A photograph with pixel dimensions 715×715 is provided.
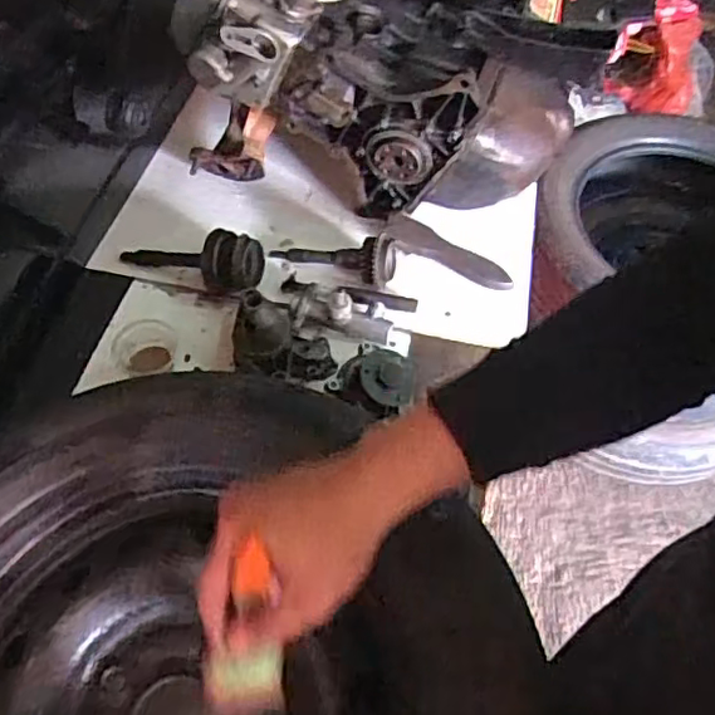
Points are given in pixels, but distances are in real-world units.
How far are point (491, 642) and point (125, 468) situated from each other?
313mm

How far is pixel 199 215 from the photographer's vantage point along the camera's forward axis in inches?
38.68

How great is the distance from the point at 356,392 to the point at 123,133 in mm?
487

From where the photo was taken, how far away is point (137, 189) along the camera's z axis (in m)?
0.985

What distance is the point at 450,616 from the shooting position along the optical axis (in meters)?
0.584

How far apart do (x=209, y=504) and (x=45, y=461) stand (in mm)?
137

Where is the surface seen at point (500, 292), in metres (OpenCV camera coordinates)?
(0.177, -0.085, 0.910)

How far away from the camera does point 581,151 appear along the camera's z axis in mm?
1301

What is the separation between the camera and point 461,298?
909 millimetres

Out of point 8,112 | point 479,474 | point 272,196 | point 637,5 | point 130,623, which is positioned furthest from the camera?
point 272,196

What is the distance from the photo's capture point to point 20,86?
0.853 metres

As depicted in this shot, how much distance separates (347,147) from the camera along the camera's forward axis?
2.897ft

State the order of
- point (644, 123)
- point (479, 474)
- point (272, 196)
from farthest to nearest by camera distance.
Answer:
point (644, 123) → point (272, 196) → point (479, 474)

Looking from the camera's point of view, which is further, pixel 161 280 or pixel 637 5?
pixel 161 280

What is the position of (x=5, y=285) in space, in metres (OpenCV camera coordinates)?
(-0.445, -0.093, 0.906)

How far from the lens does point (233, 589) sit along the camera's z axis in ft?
1.473

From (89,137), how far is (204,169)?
157mm

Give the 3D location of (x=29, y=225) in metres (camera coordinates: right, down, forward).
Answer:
(-0.424, -0.172, 0.916)

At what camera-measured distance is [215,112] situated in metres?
1.030

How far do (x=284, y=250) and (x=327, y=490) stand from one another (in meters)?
0.555

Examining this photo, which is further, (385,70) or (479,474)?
(385,70)

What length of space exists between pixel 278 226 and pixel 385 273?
16.8 cm

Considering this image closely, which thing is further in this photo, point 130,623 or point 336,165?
point 336,165
